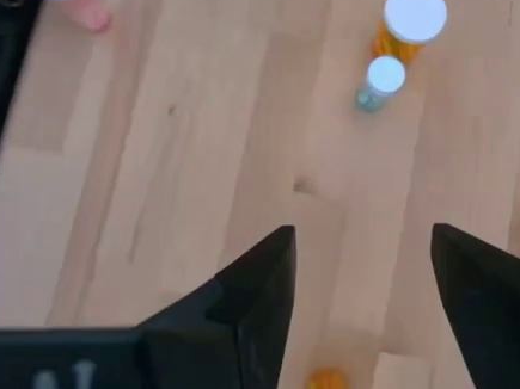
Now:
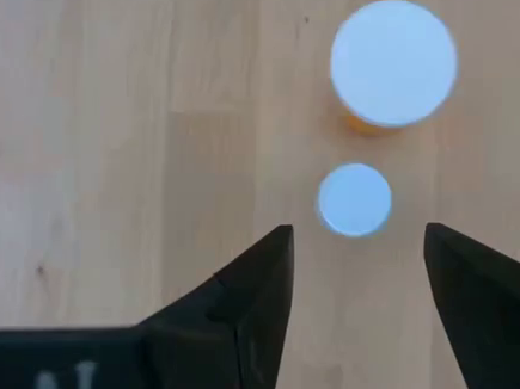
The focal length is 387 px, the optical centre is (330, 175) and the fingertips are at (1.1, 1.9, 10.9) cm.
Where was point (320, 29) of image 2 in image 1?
[370, 1]
